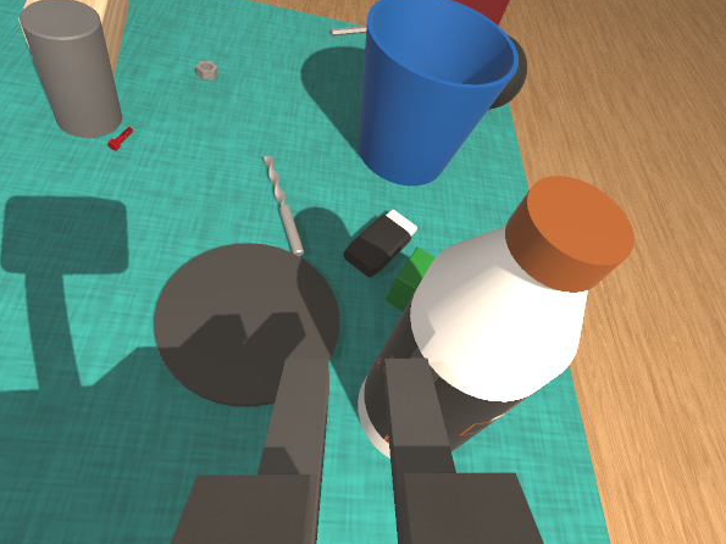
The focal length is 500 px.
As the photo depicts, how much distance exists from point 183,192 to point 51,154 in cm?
7.9

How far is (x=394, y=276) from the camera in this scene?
0.297 metres

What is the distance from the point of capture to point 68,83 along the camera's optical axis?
10.73 inches

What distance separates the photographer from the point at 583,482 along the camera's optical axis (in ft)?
0.824

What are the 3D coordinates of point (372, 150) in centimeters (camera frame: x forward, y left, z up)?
(32.7, -0.6, 8.0)

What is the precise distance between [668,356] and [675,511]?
0.456 metres

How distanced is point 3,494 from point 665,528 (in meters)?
1.437

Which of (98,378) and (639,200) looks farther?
(639,200)

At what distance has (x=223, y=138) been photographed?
12.99 inches

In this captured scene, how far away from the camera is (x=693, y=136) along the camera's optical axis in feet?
7.351

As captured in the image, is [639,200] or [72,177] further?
[639,200]

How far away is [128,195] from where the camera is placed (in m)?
0.288

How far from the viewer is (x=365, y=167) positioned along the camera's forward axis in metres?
0.343

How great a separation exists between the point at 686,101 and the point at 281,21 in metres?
2.648

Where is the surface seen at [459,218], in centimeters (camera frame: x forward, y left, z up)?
(33.5, -6.5, 3.6)

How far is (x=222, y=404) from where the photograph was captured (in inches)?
9.23
